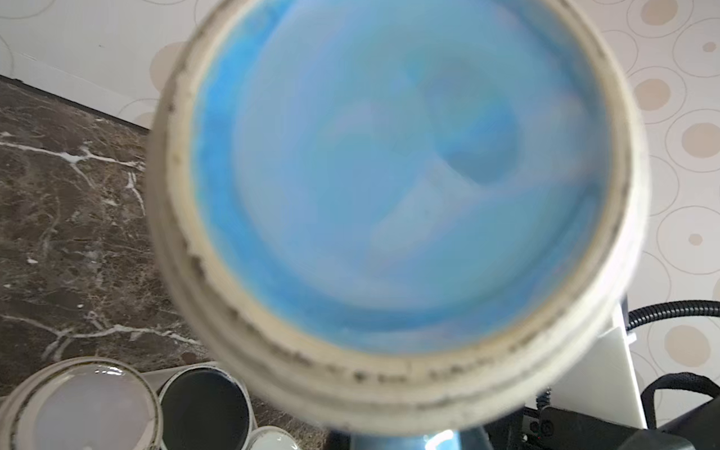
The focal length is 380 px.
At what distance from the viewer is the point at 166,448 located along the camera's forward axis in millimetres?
283

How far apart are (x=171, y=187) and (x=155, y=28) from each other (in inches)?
24.13

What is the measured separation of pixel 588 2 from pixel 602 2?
27 mm

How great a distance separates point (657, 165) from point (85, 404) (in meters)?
0.790

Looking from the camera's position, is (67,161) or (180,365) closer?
(180,365)

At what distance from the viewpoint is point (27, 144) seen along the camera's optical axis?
18.27 inches

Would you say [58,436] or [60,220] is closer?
[58,436]

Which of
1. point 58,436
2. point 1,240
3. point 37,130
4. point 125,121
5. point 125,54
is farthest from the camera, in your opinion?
point 125,121

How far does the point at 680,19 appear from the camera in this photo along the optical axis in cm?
60.2

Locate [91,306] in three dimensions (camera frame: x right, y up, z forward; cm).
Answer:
(-26.0, -7.3, 40.9)

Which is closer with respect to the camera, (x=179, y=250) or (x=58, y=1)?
(x=179, y=250)

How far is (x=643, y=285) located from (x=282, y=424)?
593 mm

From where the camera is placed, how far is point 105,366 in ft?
0.867

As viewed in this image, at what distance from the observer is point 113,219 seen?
1.589ft

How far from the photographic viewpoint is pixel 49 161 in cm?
47.1

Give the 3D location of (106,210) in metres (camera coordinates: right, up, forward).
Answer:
(-0.298, 0.019, 0.487)

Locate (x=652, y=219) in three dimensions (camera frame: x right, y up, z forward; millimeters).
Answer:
(504, 8, 594)

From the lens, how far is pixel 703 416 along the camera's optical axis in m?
0.214

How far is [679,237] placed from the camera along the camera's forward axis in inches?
22.39

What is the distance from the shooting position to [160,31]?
55.8cm

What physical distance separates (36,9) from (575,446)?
2.161ft

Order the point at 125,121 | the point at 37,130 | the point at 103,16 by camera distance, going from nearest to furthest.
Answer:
the point at 37,130
the point at 103,16
the point at 125,121

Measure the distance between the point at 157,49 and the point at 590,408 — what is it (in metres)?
0.657
